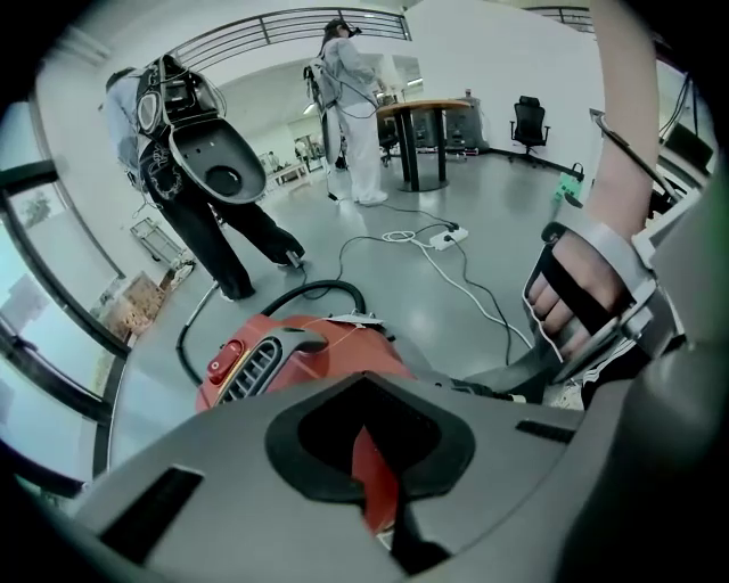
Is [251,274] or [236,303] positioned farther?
[251,274]

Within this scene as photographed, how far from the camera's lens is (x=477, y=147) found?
7.793 ft

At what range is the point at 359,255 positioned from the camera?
989 mm

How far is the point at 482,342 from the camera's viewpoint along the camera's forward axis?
489mm

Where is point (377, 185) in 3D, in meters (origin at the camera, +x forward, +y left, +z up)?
(1.442, -0.129, 0.965)

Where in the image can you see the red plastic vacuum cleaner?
(308, 353)

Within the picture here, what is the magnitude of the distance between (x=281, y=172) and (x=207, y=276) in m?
2.85

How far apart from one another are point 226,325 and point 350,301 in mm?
782

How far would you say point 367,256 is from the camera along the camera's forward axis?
3.150 feet

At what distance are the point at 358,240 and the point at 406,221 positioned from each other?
0.37 metres

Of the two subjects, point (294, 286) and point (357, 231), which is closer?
point (294, 286)

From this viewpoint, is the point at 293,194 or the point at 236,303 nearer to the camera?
the point at 236,303

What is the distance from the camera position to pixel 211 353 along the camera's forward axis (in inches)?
28.87

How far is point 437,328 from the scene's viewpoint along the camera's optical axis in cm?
57.0

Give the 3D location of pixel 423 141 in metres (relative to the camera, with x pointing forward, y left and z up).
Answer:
(2.879, -1.257, 3.133)

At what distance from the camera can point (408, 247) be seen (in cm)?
92.9

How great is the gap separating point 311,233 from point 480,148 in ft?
11.93

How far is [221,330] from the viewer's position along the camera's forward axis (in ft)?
2.75
